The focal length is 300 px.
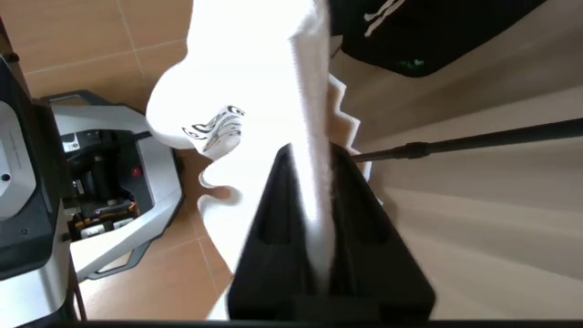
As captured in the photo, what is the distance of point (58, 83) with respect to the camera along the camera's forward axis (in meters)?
1.081

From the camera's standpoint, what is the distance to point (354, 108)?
1.364m

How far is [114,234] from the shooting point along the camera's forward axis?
0.896m

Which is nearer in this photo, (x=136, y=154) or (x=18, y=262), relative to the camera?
(x=18, y=262)

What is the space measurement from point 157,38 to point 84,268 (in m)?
0.881

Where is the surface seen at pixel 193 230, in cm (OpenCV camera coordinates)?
(-39.1, 26.7, 120.6)

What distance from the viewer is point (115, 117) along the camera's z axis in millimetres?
925

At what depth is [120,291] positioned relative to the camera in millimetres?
1127

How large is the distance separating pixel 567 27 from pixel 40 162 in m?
0.805

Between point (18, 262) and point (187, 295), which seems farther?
point (187, 295)

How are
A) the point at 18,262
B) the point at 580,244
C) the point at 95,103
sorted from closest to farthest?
1. the point at 18,262
2. the point at 580,244
3. the point at 95,103

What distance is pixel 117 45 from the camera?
3.747 ft

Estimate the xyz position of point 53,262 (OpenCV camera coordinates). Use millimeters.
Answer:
(-251, 105, 310)

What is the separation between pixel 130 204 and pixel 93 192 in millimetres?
113

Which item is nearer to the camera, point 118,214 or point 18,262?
point 18,262

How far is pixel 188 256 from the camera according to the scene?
47.16 inches

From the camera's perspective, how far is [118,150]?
3.157ft

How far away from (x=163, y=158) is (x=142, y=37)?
1.812 ft

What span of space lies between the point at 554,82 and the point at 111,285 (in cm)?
144.2

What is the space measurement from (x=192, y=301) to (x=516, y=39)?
1319mm

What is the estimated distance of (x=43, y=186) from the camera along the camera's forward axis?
1.093ft

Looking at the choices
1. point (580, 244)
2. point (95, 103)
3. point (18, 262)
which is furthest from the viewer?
point (95, 103)

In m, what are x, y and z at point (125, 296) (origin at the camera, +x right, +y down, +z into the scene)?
(-0.634, 0.511, 1.131)
